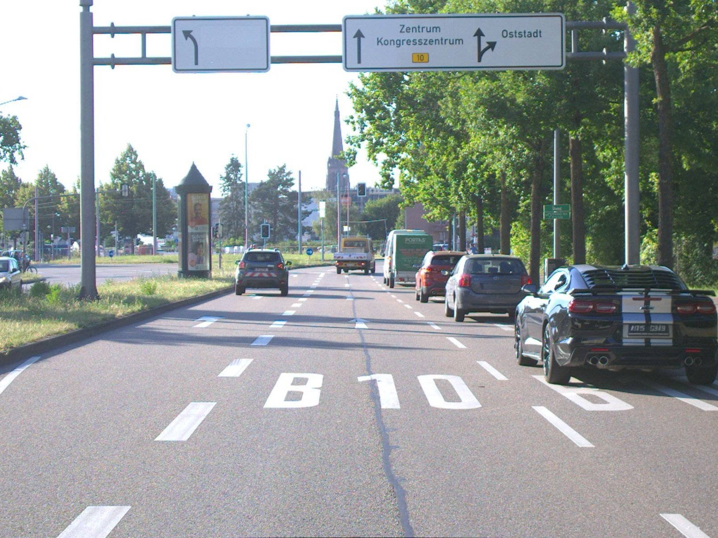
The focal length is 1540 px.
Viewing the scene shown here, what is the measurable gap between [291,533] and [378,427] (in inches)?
187

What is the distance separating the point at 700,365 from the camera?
1578 cm

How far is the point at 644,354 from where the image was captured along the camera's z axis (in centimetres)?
1579

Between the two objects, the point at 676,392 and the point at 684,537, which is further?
the point at 676,392

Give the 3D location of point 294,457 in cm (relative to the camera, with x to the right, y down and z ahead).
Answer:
(-47, 135, 1115)

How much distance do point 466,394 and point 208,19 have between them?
67.1ft

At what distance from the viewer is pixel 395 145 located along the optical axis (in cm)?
5875

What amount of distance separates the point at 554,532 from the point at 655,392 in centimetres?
837

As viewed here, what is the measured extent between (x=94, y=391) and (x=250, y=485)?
21.0 feet

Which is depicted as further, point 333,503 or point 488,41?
point 488,41

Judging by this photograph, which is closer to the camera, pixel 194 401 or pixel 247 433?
pixel 247 433

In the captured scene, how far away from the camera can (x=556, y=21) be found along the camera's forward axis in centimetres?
3458

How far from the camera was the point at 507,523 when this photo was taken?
8.44 meters

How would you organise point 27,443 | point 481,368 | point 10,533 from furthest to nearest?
point 481,368 > point 27,443 > point 10,533

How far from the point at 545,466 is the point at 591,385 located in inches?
254

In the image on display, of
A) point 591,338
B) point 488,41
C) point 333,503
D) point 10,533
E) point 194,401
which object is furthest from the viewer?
point 488,41

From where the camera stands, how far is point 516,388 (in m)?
16.5

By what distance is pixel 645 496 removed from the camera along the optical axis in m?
9.50

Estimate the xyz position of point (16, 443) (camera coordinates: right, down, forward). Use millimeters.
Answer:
(-2600, 1315, 11665)

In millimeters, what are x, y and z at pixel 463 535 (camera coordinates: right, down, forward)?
(550, 1397, 8096)

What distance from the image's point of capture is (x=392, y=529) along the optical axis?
832 cm

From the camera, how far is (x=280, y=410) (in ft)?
46.0

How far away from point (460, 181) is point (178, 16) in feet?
118
